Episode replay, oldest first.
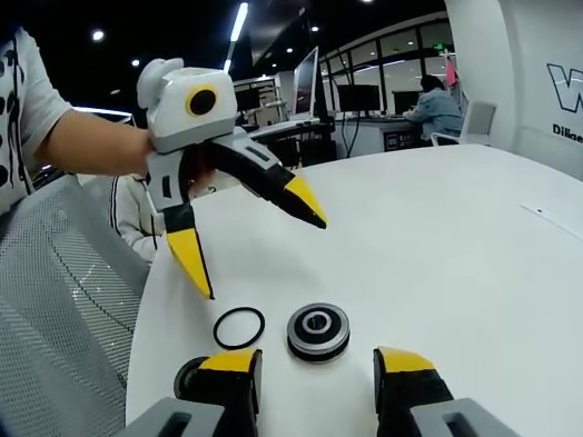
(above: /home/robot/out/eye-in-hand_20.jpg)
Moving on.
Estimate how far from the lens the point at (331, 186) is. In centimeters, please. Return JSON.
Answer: {"result_cm": 44.7}
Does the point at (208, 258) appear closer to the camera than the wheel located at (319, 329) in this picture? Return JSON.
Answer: {"result": false}
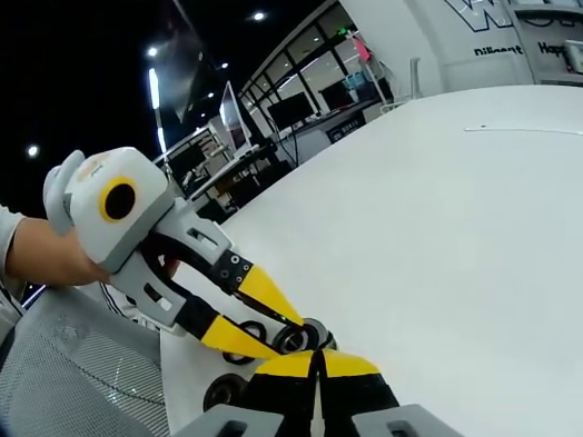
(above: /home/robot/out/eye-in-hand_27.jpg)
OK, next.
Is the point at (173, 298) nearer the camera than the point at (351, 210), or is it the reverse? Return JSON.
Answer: {"result": "point at (173, 298)"}
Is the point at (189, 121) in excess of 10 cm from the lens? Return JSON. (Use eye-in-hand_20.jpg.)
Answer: {"result": true}
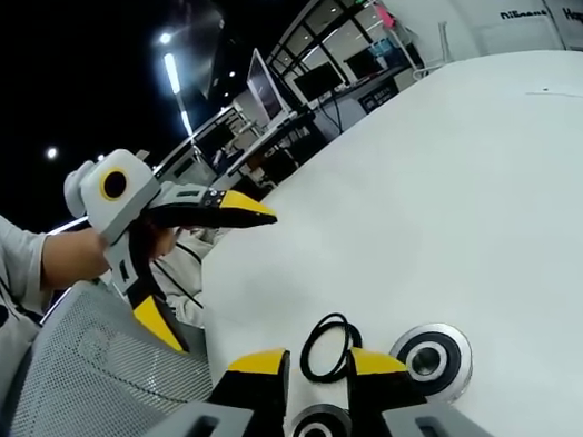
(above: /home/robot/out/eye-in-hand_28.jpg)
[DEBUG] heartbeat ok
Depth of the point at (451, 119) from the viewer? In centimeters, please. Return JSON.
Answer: {"result_cm": 28.1}
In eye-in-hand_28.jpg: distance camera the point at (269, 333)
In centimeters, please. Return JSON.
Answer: {"result_cm": 18.7}
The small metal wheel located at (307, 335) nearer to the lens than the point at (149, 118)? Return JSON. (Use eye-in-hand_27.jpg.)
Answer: {"result": true}
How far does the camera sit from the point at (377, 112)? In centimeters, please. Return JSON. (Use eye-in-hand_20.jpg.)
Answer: {"result_cm": 272.1}
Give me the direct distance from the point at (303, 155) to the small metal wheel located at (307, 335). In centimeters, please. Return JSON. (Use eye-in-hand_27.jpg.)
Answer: {"result_cm": 226.4}
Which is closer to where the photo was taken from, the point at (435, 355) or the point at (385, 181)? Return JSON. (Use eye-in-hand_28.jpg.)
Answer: {"result": "point at (435, 355)"}
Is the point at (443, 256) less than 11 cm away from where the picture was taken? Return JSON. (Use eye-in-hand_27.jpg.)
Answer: {"result": false}
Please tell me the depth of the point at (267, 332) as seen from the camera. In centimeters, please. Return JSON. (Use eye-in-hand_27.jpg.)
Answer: {"result_cm": 18.0}
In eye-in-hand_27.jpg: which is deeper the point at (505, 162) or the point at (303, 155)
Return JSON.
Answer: {"result": "point at (303, 155)"}
